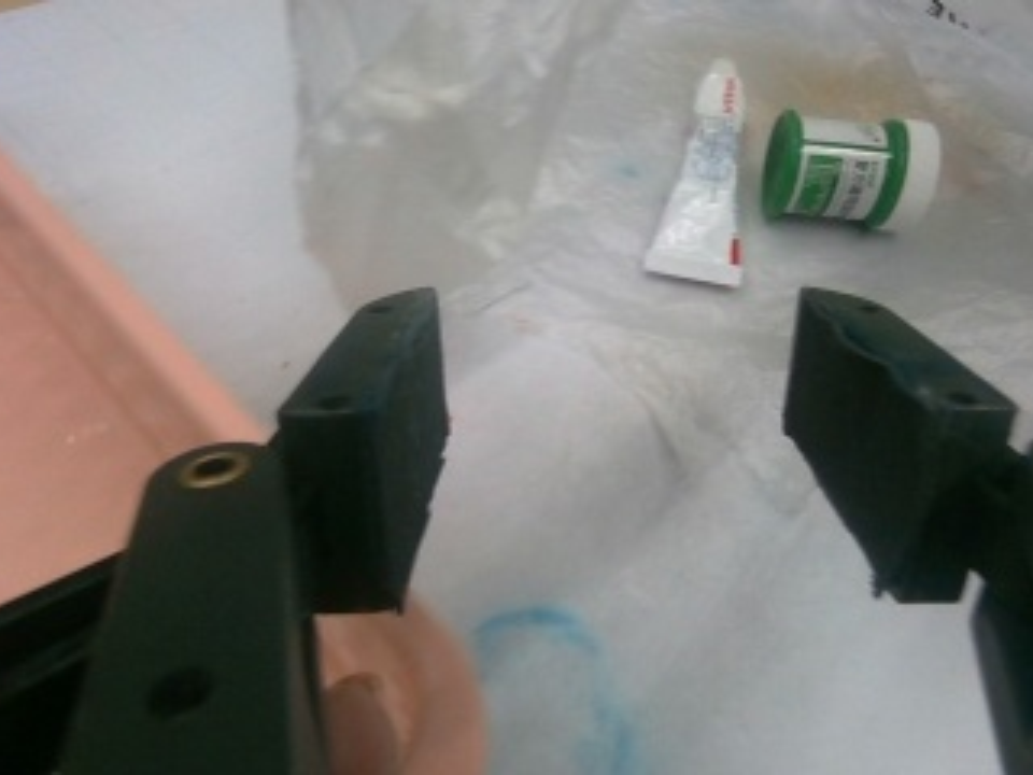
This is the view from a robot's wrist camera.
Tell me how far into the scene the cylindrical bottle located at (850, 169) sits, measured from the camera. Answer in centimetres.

25.1

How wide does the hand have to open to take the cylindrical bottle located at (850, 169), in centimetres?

3.3

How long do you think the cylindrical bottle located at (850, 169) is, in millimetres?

60

